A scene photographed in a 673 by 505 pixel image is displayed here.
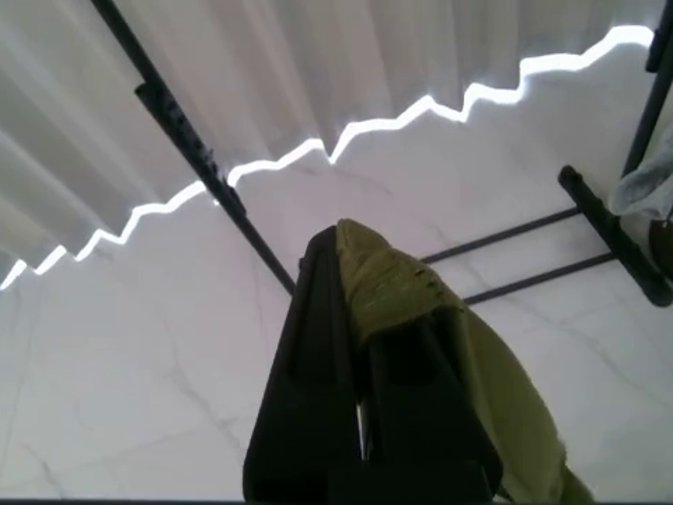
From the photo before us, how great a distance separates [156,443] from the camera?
1091 millimetres

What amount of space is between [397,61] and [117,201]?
1008mm

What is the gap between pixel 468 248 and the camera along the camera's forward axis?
1.150 meters

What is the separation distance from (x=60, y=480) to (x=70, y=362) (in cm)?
33.2

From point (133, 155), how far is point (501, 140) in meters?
1.101

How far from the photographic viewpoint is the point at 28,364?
4.355 ft

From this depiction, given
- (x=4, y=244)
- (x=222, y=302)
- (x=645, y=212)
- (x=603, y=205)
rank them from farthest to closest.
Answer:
(x=4, y=244) → (x=222, y=302) → (x=603, y=205) → (x=645, y=212)

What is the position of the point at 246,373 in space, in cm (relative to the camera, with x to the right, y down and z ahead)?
(-22.9, 30.7, 113.1)

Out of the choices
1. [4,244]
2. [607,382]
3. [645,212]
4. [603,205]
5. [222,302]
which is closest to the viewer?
[645,212]

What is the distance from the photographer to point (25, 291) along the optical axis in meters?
1.508

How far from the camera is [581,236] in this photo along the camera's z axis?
1.094 meters

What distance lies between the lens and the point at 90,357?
1287mm

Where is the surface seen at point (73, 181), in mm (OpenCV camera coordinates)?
(-832, -226, 1372)

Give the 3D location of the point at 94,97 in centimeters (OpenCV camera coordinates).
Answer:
(-66.8, -43.0, 120.1)

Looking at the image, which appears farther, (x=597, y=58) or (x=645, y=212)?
(x=597, y=58)

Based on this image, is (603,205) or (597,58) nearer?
(603,205)

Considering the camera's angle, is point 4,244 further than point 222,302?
Yes

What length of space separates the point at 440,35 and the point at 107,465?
1430mm

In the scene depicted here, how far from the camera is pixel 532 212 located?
3.835ft

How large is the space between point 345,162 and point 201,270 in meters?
0.563

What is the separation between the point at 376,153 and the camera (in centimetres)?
142.6

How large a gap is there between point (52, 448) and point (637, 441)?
1.358 meters

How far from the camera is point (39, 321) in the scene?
1410mm
